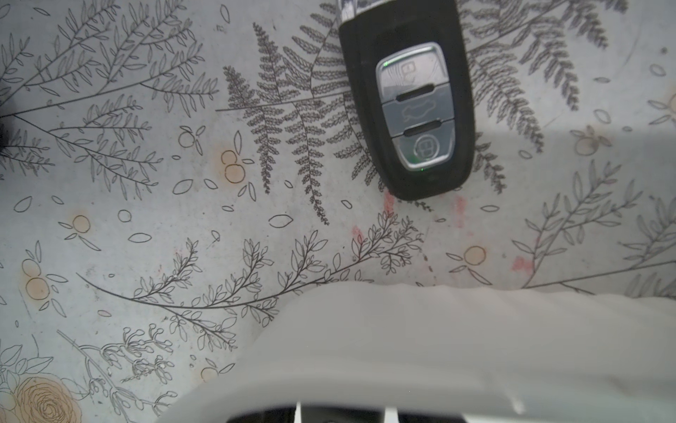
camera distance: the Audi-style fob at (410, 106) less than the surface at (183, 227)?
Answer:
yes
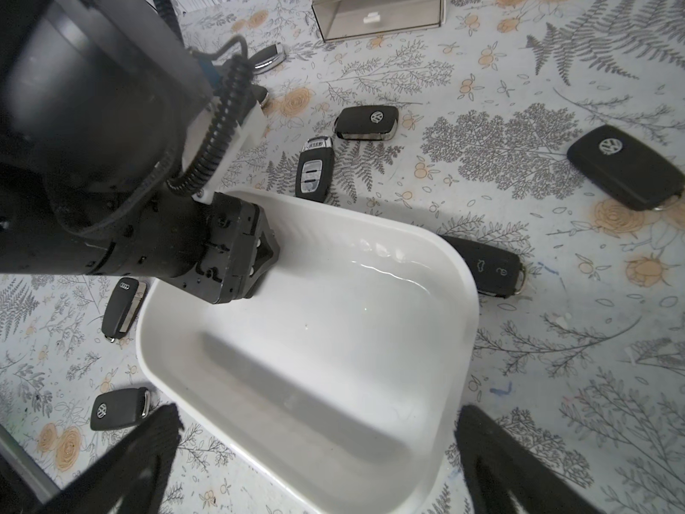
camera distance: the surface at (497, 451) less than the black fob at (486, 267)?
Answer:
yes
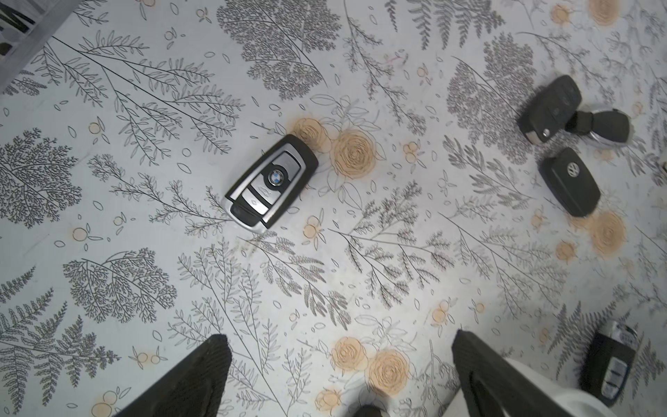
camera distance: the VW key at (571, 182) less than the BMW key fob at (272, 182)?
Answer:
no
